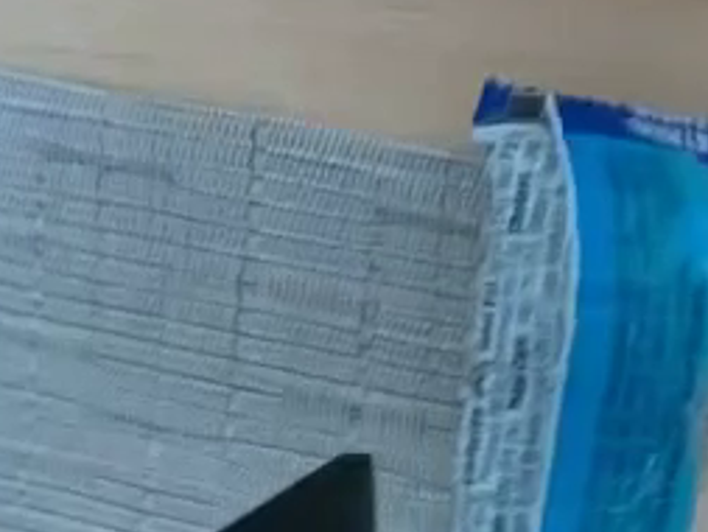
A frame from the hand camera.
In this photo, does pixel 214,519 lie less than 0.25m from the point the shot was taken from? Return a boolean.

true

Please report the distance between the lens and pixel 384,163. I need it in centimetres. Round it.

The camera is 14cm from pixel 384,163.

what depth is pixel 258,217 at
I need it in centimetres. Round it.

Estimated at 14cm.

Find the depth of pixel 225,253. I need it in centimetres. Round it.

The depth is 15cm.

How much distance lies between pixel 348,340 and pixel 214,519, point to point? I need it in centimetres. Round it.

Around 4cm, point to point.

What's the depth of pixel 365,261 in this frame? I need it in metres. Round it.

About 0.14m from the camera.

